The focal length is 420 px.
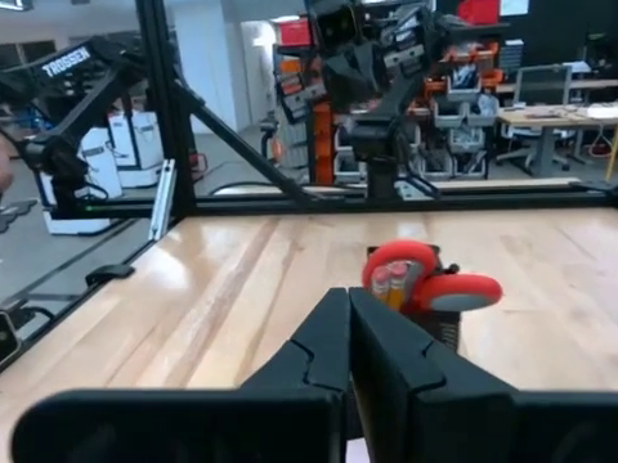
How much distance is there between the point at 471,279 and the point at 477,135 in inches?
85.97

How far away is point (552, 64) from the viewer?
3710mm

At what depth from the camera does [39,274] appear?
100.06 inches

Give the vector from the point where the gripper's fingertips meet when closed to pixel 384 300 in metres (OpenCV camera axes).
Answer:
(0.031, 0.018, 0.114)

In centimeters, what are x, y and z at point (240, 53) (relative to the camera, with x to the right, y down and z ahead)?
(-75.9, -195.3, 455.6)

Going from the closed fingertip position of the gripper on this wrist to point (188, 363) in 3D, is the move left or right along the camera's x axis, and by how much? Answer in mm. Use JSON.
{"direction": "left", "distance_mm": 117}

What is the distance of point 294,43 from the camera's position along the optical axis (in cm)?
249.2

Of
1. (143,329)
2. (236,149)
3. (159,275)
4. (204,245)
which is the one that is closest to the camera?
(143,329)

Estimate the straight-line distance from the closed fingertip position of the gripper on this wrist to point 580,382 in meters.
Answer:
0.304

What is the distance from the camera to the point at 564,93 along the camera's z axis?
11.632 ft

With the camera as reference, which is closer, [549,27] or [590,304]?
[590,304]

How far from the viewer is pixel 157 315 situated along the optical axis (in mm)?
446

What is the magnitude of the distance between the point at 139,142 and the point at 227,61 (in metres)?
1.544

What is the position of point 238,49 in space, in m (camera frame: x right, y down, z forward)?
(-0.771, -1.990, 4.542)

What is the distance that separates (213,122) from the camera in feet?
2.271

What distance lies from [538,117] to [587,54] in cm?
213.8

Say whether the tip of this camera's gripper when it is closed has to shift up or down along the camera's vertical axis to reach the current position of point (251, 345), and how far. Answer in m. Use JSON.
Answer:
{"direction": "down", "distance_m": 0.087}

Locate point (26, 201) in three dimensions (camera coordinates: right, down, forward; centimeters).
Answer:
(-257.2, -27.3, 372.6)

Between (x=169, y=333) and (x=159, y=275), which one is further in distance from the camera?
(x=159, y=275)

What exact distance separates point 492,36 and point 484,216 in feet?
6.005

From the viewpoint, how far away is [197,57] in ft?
14.925

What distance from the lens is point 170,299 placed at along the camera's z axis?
0.477 meters

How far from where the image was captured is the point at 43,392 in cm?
34.2

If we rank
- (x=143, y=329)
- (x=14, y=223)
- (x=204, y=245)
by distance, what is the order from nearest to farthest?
(x=143, y=329) < (x=204, y=245) < (x=14, y=223)

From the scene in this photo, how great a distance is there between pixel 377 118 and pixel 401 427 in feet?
2.106

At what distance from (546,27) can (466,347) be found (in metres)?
4.299
